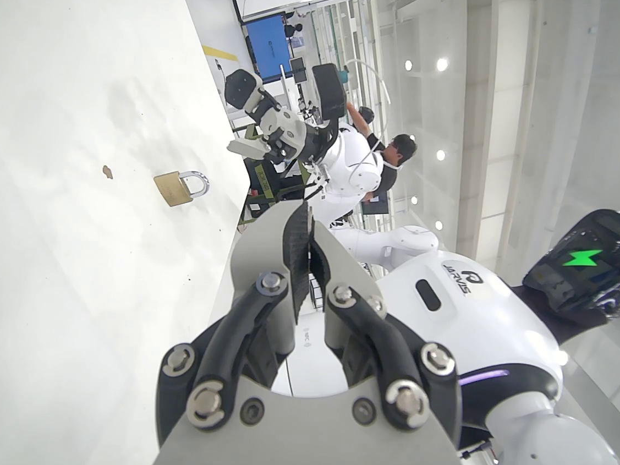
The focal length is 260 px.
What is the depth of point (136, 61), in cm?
35.4
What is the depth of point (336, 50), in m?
5.103
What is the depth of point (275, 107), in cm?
37.5
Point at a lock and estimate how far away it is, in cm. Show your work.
Pixel: (173, 187)
Endpoints: (179, 171), (187, 202)
Apparent span = sqrt((187 - 179)^2 + (202 - 171)^2) = 32 px
True span ≈ 4.3 cm
Depth = focal length * true span / apparent span = 260 * 4.3 / 32 = 34.9 cm
